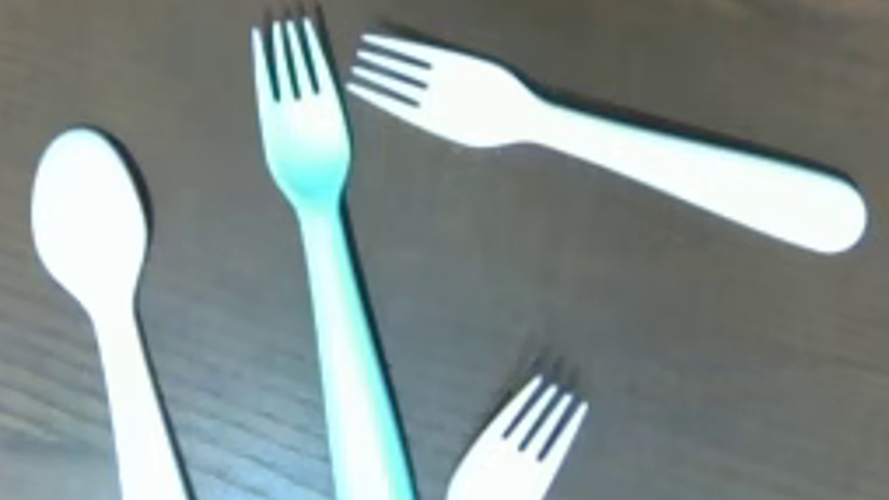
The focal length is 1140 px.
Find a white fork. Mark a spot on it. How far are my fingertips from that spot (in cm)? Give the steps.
Where the fingertips would meet: at (386, 494), depth: about 9.5 cm
White fork: at (453, 92), depth: about 35.0 cm
Ahead = object depth - fingertip depth = 35.0 - 9.5 = 25.5 cm
Right of the fingertips: about 1.8 cm
Down from the fingertips: about -3.4 cm
Total distance = sqrt(ahead^2 + right^2 + down^2) = sqrt(25.5^2 + 1.8^2 + (-3.4)^2) = 25.8 cm
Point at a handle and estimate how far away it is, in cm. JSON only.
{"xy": [376, 494], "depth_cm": 33.6}
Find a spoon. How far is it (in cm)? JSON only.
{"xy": [89, 215], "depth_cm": 34.8}
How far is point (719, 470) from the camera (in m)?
0.34
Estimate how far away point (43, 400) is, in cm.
34.5
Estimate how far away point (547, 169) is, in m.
0.35
